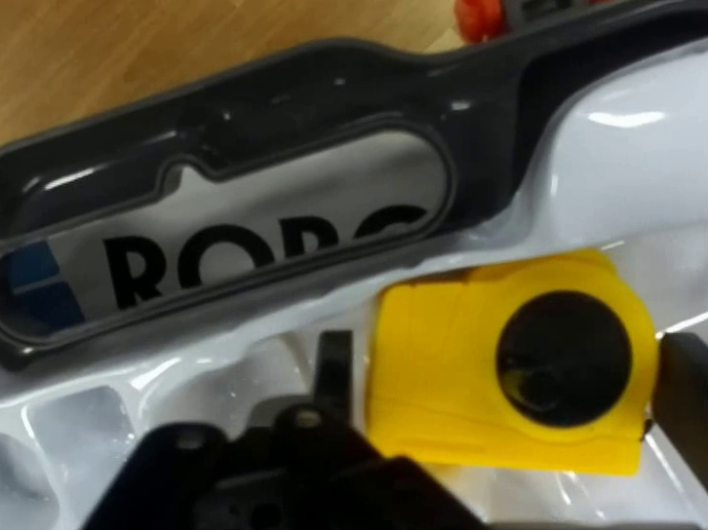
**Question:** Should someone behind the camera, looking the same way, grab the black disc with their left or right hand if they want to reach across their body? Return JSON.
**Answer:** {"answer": "left"}

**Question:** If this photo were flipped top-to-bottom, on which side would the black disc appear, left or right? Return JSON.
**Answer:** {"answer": "right"}

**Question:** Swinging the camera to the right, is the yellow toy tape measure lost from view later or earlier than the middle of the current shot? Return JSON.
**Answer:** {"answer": "later"}

